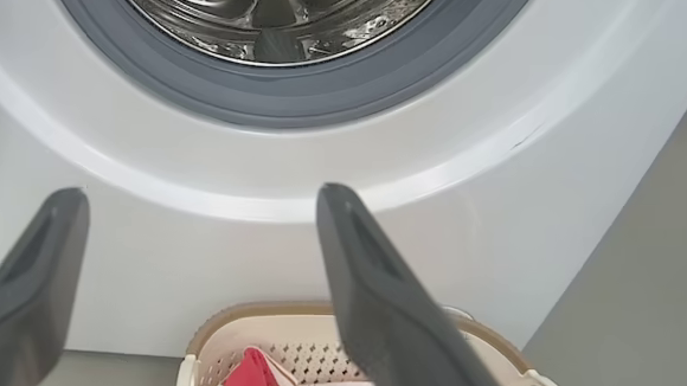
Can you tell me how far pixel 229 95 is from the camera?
44.4 cm

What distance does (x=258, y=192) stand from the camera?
0.498 meters

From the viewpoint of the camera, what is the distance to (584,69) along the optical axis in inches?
18.00

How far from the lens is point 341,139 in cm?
48.2

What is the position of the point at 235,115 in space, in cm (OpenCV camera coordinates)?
(-8.5, -6.0, 45.5)

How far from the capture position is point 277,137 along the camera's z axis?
0.473 metres

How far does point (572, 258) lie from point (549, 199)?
0.078 metres

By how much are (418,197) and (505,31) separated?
0.471ft

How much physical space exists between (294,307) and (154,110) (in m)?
0.218

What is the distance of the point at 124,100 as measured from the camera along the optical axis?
0.430 meters

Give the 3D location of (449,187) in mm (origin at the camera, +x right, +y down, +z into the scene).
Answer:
(80, -6, 499)

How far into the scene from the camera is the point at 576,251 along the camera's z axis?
56.8 centimetres

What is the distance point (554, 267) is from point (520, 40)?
0.729 ft

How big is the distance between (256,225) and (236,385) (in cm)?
12.6

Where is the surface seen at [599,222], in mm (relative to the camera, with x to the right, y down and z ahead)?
(204, 20, 548)

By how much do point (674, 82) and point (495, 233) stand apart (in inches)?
6.81

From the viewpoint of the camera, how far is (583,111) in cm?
47.1

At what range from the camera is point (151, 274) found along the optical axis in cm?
52.9
